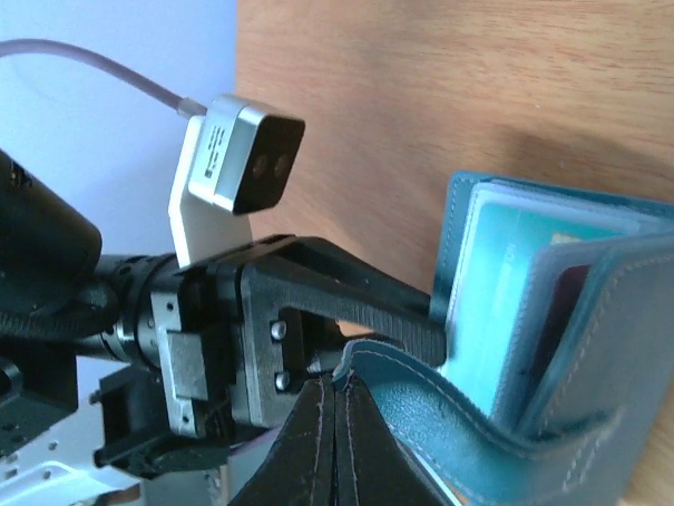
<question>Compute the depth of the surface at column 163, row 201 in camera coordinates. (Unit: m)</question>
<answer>Close to 0.594 metres.</answer>
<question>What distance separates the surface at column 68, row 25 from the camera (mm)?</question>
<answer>I'd estimate 466 millimetres.</answer>
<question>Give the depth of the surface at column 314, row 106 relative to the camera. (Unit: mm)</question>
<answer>Roughly 322 millimetres.</answer>
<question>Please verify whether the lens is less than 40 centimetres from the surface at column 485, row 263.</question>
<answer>yes</answer>
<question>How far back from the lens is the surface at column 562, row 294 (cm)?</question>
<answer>I'd say 11.3 centimetres.</answer>
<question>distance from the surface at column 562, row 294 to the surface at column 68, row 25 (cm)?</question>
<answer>About 56.1 centimetres apart.</answer>
